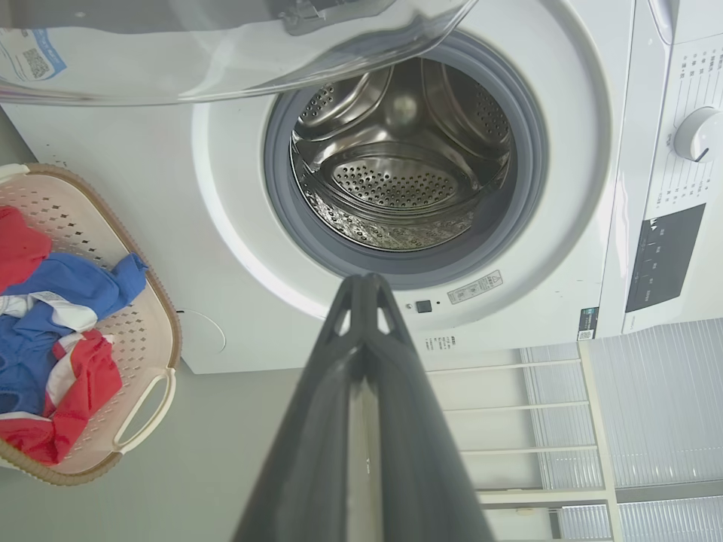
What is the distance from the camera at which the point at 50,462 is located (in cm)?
39.6

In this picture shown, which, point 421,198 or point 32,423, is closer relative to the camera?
point 32,423

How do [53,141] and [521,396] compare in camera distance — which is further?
[521,396]

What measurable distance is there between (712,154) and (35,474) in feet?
2.52

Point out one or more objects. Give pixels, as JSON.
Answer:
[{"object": "white rack", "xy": [592, 408]}]

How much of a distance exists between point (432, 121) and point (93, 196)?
0.61 metres

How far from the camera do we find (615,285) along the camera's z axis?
0.50 meters

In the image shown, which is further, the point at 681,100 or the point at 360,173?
the point at 360,173

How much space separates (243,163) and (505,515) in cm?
208.0

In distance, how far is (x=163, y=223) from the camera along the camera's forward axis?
0.52 metres

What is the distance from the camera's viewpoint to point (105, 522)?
548 millimetres

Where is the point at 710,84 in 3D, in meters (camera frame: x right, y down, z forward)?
(0.374, -0.200, 0.356)

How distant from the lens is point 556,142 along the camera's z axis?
0.41 meters

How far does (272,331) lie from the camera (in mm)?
627

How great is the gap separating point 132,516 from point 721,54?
3.256 ft

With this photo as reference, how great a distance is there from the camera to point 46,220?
0.44 m

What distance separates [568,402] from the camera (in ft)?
6.00

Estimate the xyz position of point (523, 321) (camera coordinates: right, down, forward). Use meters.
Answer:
(0.245, 0.077, 0.549)
